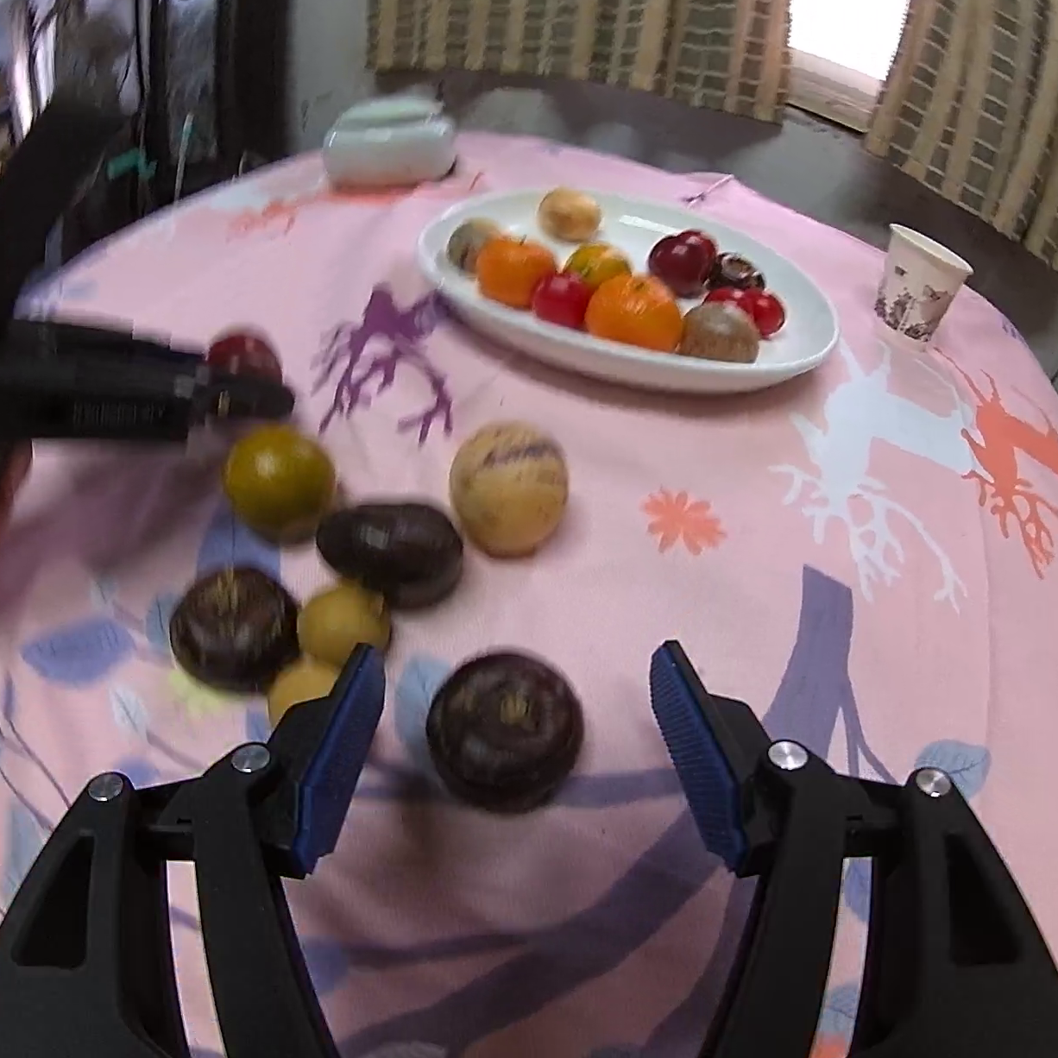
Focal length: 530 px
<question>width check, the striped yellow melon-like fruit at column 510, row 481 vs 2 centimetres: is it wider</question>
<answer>Yes.</answer>
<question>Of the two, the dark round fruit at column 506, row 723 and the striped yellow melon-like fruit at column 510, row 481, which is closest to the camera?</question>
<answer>It looks like the dark round fruit is nearer.</answer>
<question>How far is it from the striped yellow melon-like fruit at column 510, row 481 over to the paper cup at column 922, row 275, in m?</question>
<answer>0.349 metres or so.</answer>
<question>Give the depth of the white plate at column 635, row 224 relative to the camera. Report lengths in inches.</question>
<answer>The camera is 14.1 inches from the white plate at column 635, row 224.</answer>
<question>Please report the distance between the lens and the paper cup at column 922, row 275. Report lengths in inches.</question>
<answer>The paper cup at column 922, row 275 sits about 10.5 inches away.</answer>
